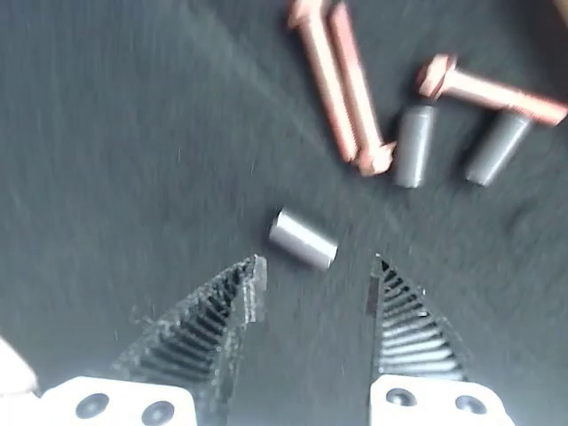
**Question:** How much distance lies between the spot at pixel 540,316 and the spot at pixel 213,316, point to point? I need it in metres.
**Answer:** 0.229m

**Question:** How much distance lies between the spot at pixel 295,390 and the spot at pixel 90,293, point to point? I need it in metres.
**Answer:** 0.140m

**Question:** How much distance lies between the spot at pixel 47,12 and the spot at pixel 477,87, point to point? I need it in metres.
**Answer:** 0.230m

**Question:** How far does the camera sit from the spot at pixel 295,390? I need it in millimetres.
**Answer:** 256mm

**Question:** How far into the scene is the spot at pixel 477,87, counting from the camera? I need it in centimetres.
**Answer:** 20.8cm

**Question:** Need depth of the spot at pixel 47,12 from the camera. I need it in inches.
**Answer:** 8.4in

